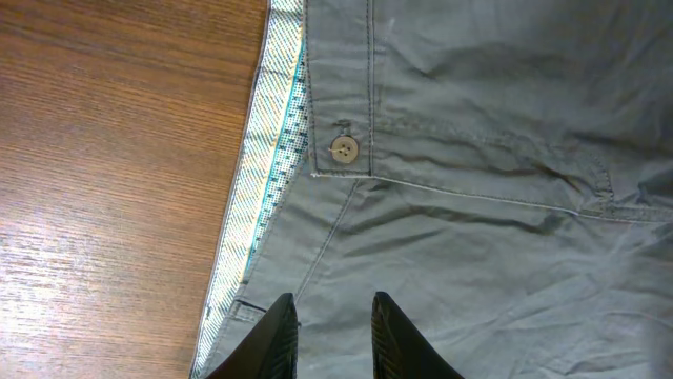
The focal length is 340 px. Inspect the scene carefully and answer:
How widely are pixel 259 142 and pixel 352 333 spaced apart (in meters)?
0.15

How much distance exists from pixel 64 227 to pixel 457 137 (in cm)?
25.2

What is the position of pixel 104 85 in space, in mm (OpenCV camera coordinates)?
(-131, -59, 189)

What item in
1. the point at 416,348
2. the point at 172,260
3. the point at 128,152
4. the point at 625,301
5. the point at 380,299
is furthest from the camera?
the point at 625,301

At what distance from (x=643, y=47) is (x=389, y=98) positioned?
166 millimetres

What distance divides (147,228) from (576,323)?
1.076ft

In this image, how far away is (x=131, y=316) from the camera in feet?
0.75

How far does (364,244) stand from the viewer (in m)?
0.23

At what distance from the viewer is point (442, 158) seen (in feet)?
0.72

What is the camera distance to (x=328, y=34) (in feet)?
0.63

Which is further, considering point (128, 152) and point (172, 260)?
point (172, 260)

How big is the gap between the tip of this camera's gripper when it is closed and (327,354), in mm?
174

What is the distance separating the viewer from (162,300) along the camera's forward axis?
0.745 feet

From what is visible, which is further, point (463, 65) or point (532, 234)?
point (532, 234)

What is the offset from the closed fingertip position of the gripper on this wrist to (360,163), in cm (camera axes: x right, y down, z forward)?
(1.4, -5.0, 11.7)

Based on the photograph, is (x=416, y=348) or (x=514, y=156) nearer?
(x=416, y=348)

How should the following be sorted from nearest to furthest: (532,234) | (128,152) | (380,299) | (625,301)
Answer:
(380,299) < (128,152) < (532,234) < (625,301)

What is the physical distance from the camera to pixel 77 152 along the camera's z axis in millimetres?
197

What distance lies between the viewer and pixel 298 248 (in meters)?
0.22

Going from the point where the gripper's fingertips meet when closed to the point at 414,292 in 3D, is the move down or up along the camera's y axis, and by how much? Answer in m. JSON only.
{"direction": "down", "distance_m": 0.040}

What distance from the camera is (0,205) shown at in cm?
20.1

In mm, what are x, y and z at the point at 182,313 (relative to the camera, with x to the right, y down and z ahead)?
(-106, 83, 231)

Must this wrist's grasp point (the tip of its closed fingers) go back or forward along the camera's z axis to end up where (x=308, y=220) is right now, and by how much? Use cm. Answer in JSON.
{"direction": "forward", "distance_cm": 12.5}

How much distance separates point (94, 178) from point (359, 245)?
168 mm

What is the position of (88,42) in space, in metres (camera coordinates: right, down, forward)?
(-0.135, -0.080, 0.183)

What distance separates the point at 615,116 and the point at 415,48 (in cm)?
14.5

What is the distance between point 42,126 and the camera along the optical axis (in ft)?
0.63
